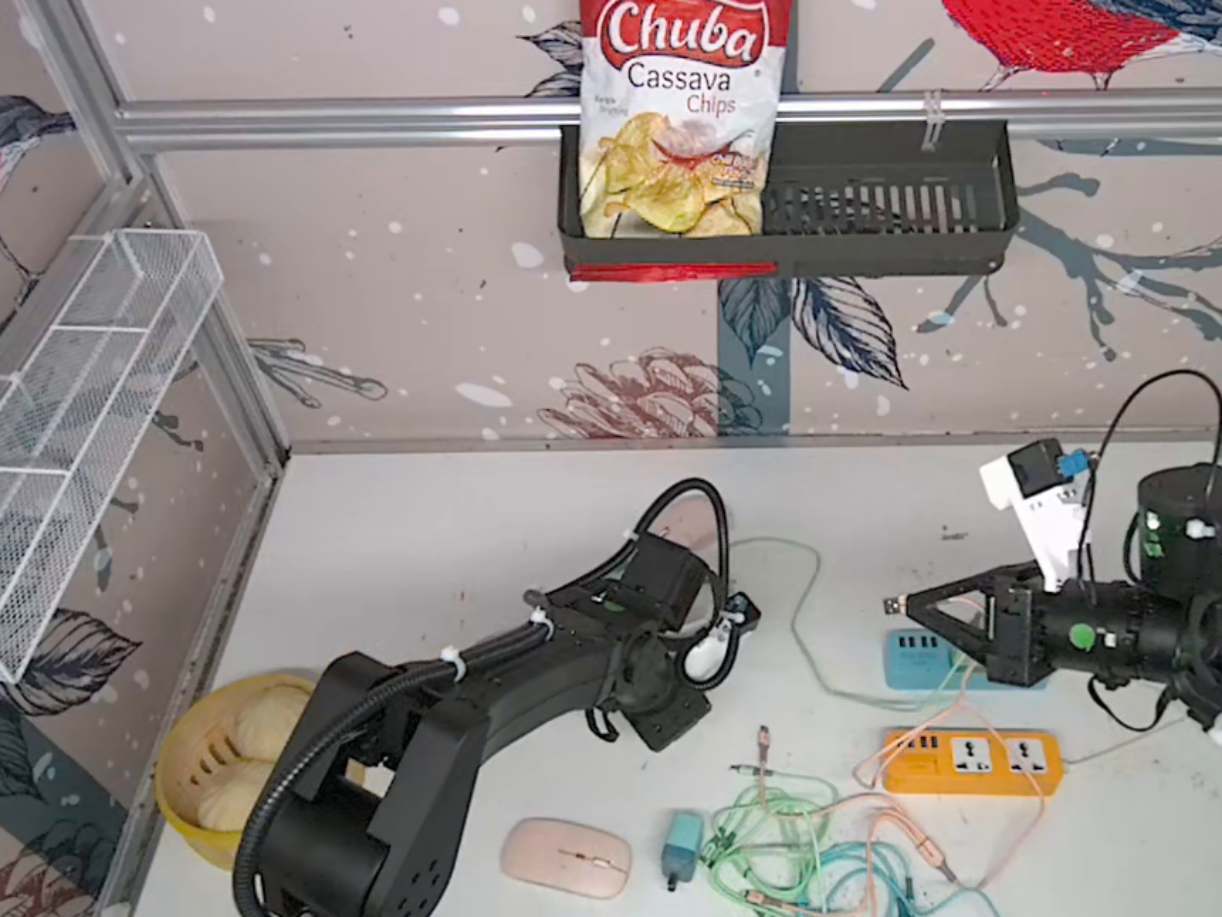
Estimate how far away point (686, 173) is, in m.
0.884
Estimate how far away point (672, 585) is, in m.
0.799
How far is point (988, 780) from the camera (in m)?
0.925
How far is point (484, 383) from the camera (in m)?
1.216
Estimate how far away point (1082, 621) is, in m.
0.616
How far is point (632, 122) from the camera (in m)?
0.871
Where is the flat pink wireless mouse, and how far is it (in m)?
(545, 852), 0.897 m
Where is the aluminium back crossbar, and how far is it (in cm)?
(781, 108), 88.8 cm
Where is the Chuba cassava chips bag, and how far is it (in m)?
(683, 47), 0.845 m
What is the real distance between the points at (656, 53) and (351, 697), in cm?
58.5
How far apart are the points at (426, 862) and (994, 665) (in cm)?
34.6
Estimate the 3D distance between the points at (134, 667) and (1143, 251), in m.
1.116
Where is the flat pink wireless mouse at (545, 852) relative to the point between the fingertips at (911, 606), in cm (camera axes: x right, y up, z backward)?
-28.2, -22.7, -18.7
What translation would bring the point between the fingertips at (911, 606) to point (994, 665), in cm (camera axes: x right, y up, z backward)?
3.5, -3.0, 7.9
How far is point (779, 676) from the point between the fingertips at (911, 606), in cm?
35.5
